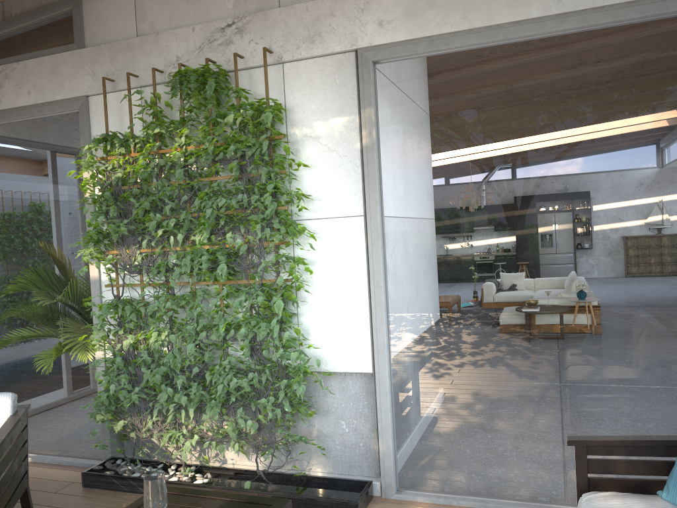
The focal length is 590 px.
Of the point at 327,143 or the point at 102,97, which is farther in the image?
the point at 102,97

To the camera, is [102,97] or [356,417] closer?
[356,417]

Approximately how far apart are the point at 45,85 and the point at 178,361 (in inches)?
87.7

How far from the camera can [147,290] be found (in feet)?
13.2

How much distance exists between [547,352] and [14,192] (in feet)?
12.9

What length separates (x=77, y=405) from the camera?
14.2 ft

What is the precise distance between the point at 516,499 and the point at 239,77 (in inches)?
118

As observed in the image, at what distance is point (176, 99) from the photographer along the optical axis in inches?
153

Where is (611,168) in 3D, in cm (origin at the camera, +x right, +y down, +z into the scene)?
(141, -44, 302)

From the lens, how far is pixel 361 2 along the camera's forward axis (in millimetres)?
3380

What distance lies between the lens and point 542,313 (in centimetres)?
317

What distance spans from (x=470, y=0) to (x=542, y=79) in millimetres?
579

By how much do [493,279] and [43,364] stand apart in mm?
3360

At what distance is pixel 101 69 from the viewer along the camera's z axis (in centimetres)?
403

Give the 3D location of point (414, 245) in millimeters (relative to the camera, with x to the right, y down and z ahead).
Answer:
(439, -48, 3397)

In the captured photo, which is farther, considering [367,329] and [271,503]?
[367,329]

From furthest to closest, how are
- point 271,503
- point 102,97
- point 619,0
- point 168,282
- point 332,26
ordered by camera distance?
1. point 102,97
2. point 168,282
3. point 332,26
4. point 619,0
5. point 271,503

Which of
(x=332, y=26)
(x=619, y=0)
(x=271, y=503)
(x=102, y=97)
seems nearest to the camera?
(x=271, y=503)

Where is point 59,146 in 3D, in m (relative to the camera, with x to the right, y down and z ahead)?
(-2.03, -0.78, 4.26)

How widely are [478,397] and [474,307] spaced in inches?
20.1

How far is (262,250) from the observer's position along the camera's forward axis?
355cm

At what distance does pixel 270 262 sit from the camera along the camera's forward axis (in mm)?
3436

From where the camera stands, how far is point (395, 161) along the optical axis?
3.41m
